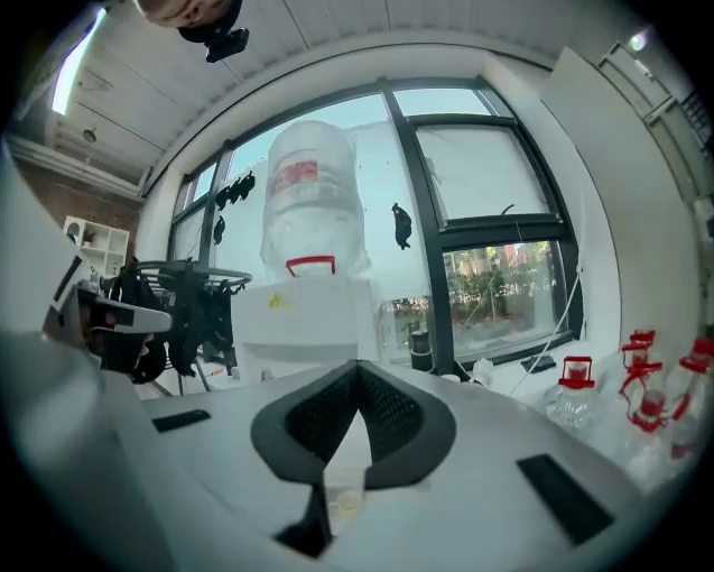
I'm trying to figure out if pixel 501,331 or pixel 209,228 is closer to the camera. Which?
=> Pixel 501,331.
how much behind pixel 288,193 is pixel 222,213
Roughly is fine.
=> ~880 millimetres.
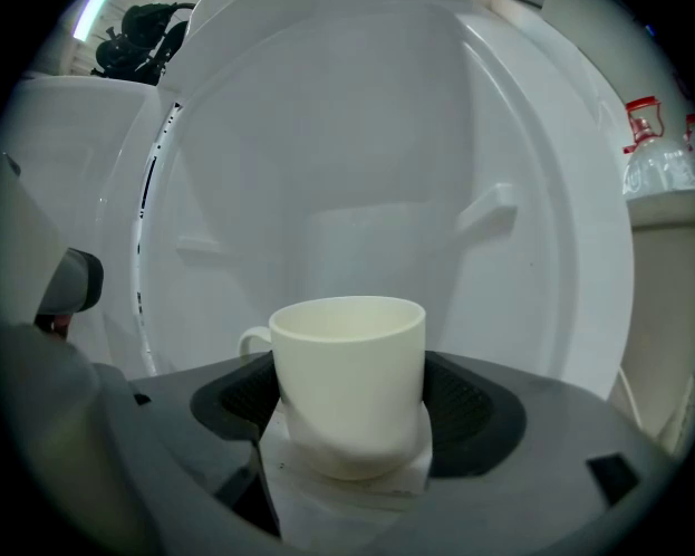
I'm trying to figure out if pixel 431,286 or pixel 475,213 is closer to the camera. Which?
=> Pixel 475,213.
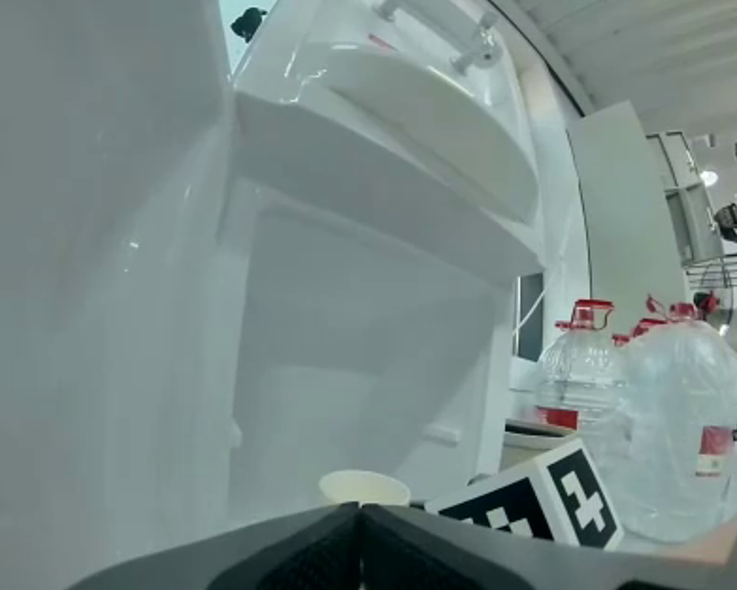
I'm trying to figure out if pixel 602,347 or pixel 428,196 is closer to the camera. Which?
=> Pixel 428,196.
